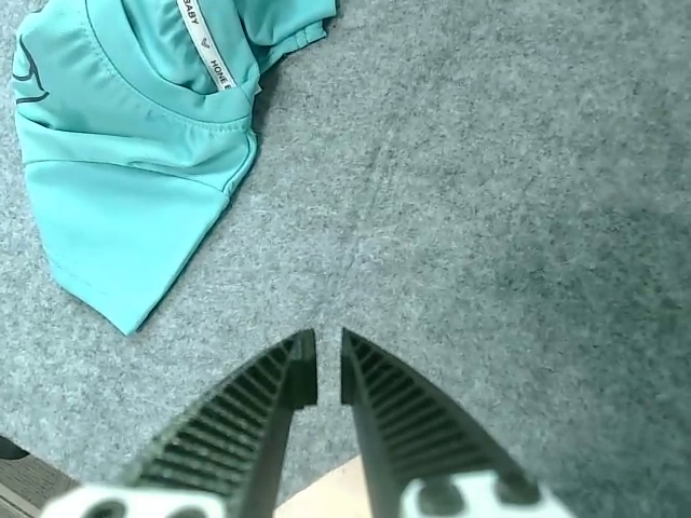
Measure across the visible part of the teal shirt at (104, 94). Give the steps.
Physical size ≈ 14.2 cm
Edge pixels: (17, 45), (244, 175)
Size in the image = sqrt((244 - 17)^2 + (175 - 45)^2) = 262 px
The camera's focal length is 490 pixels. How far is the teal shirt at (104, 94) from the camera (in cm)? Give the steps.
Depth = focal length * physical size / size in the image = 490 * 14.2 / 262 = 26.6 cm
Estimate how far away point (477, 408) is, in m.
0.240
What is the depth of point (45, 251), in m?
0.304
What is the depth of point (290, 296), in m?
0.274
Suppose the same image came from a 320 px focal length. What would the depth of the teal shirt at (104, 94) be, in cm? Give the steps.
Depth = focal length * physical size / size in the image = 320 * 14.2 / 262 = 17.3 cm
